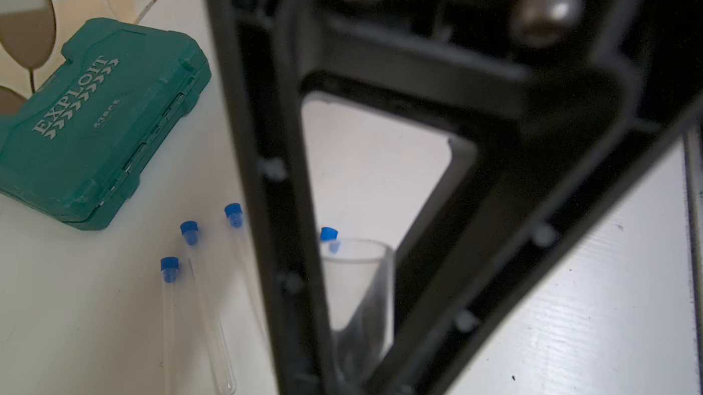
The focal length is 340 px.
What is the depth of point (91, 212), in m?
0.340
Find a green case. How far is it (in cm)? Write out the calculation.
Pixel: (65, 156)
Opposite edges: (22, 201), (160, 30)
Size in pixels = √((160 − 22)² + (201 − 30)²) = 220 px
True size ≈ 23.6 cm
Distance = focal length × true size ÷ size in pixels = 340 × 23.6 ÷ 220 = 36.5 cm
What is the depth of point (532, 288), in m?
0.048
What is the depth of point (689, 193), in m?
0.292
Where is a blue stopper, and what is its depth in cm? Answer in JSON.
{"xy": [188, 228], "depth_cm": 33.5}
